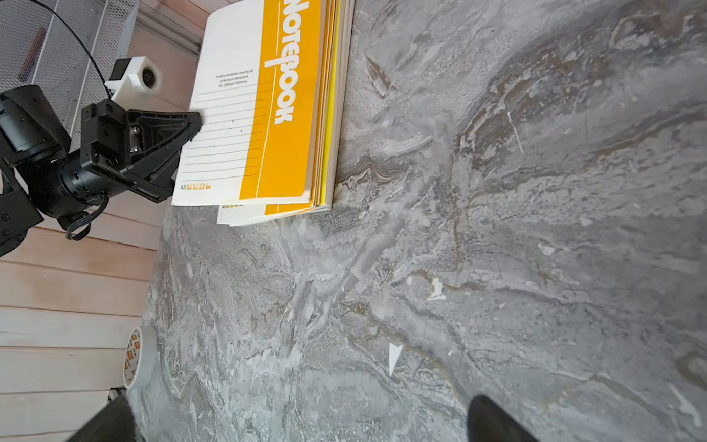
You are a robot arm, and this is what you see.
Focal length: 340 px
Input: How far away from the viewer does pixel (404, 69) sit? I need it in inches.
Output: 11.0 in.
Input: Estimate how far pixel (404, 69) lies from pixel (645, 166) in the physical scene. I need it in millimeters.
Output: 166 mm.
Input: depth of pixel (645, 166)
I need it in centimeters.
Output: 17.0 cm.
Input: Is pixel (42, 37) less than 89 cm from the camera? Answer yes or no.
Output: Yes.
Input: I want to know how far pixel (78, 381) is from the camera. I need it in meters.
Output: 0.582 m.
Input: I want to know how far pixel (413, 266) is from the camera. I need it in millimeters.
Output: 235 mm.
